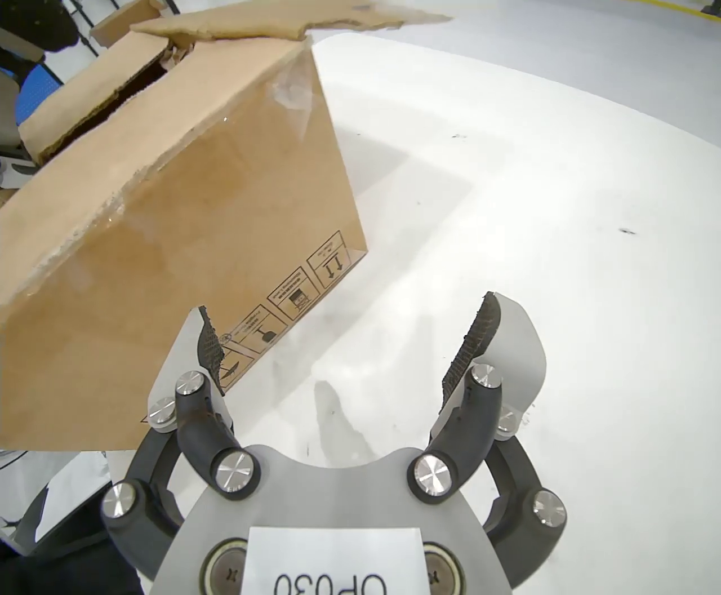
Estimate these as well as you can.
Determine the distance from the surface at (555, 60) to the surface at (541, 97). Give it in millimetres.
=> Approximately 362 millimetres.
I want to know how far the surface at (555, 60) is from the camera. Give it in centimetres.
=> Approximately 116.9 centimetres.
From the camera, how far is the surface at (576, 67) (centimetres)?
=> Approximately 110.9 centimetres.
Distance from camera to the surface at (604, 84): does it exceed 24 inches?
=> Yep.
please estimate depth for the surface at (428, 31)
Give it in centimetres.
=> Approximately 159.1 centimetres.
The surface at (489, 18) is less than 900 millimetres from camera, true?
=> Nope.
